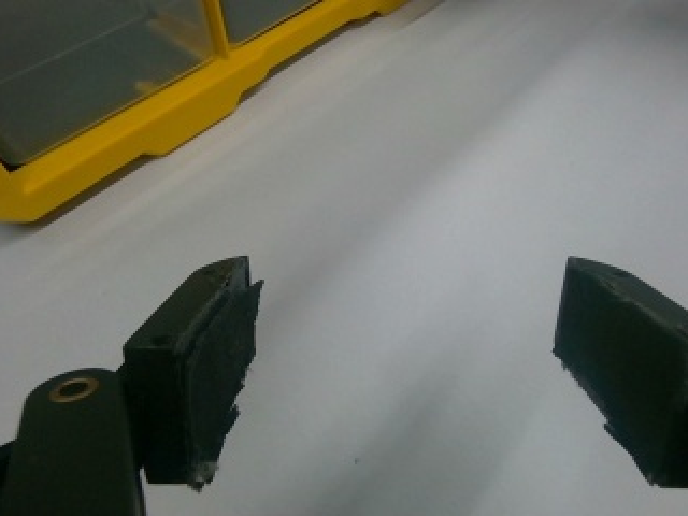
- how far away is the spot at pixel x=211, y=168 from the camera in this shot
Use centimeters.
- 24.7 cm
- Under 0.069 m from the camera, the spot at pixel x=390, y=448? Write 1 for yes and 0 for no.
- 0
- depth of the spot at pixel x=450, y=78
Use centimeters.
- 28.8 cm
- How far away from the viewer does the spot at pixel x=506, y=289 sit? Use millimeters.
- 201 mm
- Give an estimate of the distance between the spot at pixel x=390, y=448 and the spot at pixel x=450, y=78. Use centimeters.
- 22.4 cm
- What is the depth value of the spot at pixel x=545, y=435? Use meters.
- 0.165 m
